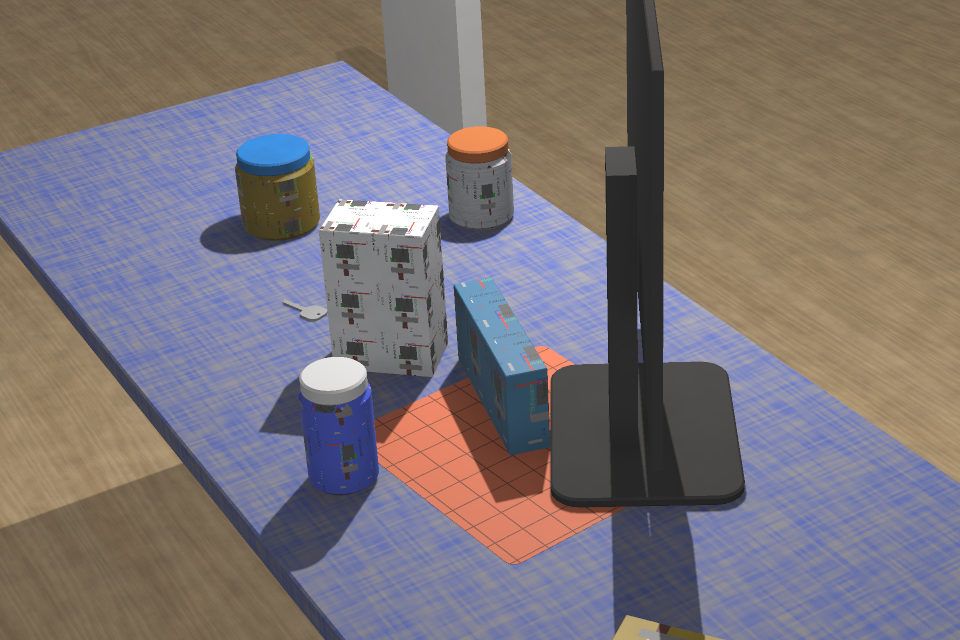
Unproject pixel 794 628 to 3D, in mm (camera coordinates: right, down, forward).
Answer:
(247, 243, 1394)

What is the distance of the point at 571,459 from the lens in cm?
158.6

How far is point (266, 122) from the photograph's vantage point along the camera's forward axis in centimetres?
227.2

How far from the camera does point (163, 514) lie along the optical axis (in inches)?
118.05

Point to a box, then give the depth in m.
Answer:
(502,366), 1.582 m

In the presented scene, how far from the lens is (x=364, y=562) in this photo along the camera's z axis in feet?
4.894

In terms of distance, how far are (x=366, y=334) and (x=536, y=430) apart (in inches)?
8.57

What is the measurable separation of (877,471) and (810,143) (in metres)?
2.626

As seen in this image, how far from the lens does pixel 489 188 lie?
195.8 cm

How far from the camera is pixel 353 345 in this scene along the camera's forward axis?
5.691 feet

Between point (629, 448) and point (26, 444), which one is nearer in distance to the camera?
point (629, 448)

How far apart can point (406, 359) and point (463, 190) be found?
0.988 ft

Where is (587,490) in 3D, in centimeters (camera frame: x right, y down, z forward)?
(9.4, 14.9, 154.5)

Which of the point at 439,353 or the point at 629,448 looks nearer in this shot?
the point at 629,448

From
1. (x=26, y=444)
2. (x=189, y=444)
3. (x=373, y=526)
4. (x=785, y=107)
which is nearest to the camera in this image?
(x=373, y=526)

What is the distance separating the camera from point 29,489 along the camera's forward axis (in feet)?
10.106

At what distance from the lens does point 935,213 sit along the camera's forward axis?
3.778m

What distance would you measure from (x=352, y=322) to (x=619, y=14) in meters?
3.282
